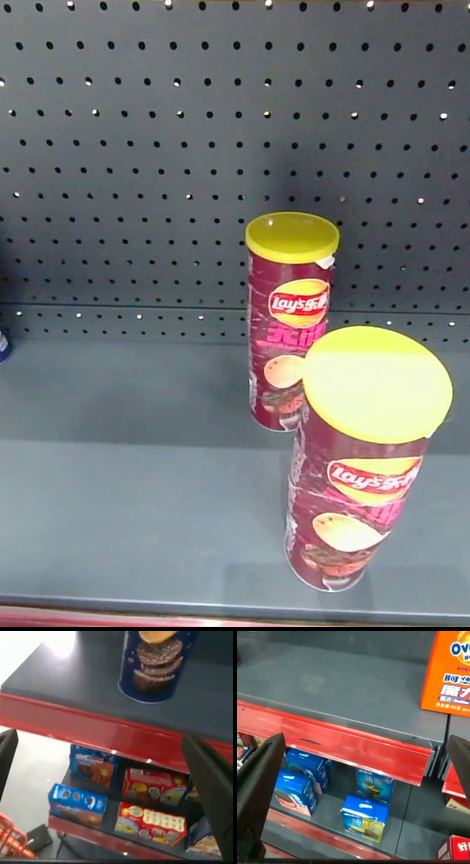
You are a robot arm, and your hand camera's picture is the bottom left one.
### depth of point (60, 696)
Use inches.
I'd say 9.5 inches.

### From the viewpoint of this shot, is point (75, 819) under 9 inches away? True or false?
False.

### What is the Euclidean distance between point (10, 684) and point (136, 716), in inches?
About 6.3 inches apart.

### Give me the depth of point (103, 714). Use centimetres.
Maybe 23.8 centimetres.

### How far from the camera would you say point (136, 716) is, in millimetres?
Looks like 235 millimetres.

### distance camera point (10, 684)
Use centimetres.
I'd say 24.5 centimetres.

